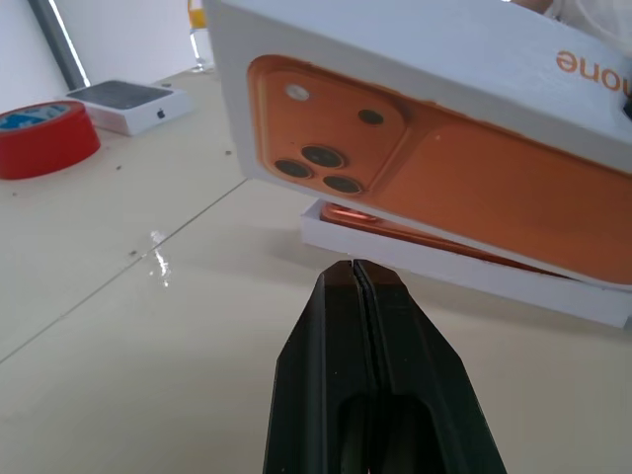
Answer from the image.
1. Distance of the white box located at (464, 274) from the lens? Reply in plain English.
The white box located at (464, 274) sits 0.203 m from the camera.
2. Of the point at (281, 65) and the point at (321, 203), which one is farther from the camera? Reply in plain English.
Of the point at (321, 203) and the point at (281, 65), the one sitting further away is the point at (321, 203).
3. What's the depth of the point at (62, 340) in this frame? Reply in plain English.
The range from the camera to the point at (62, 340) is 0.208 m.
